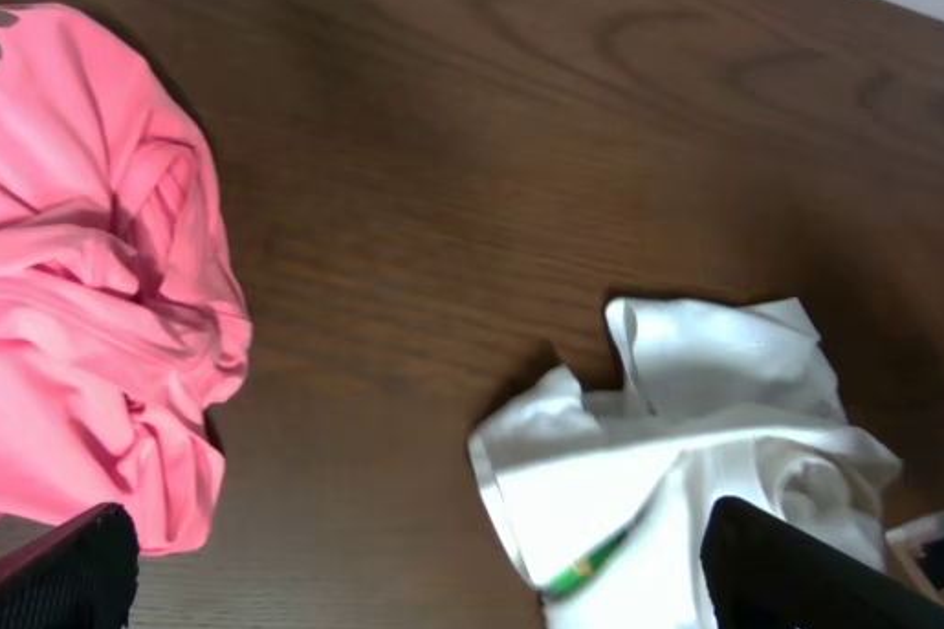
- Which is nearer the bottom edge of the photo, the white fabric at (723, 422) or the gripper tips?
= The gripper tips
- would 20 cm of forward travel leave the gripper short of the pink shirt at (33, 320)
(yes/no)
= No
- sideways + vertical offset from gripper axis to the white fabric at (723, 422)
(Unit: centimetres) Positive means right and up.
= [18.3, -13.3]
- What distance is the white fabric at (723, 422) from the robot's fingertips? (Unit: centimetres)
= 31.0
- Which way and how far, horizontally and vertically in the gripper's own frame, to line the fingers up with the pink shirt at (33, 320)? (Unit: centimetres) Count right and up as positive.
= [-14.8, -3.1]
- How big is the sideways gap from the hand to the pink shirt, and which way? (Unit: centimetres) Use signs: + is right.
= -14.8
